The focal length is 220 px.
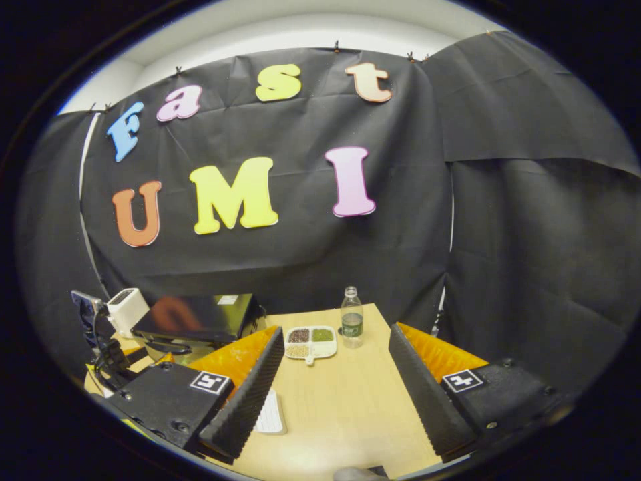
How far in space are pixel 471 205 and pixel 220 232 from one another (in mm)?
1032

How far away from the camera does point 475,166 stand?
639 mm

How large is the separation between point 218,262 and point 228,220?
20.1cm

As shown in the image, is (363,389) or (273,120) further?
(273,120)

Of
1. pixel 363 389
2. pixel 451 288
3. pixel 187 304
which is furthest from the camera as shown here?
pixel 451 288

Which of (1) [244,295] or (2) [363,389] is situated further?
(1) [244,295]

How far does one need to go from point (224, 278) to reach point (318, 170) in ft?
2.054

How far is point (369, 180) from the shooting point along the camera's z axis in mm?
791

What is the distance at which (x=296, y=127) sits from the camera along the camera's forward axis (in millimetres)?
743

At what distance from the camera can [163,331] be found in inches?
15.22

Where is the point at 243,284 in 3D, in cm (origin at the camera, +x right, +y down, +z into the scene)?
(-32.0, 20.3, 82.9)

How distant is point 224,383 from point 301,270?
0.790m

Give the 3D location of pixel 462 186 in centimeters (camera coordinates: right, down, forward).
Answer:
(60.5, -26.7, 74.6)

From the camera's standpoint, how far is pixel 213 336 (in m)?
0.380

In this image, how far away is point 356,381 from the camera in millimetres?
418

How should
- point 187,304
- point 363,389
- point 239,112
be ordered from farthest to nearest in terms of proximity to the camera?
1. point 239,112
2. point 187,304
3. point 363,389

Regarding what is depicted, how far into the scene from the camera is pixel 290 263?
2.736 ft

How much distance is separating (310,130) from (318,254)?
1.858 feet

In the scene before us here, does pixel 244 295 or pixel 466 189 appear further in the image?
pixel 466 189

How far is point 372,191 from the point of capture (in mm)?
804

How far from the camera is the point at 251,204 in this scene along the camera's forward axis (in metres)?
0.790

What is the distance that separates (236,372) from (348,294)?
473mm

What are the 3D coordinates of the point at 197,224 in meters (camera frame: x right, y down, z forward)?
(-0.500, -0.078, 0.770)
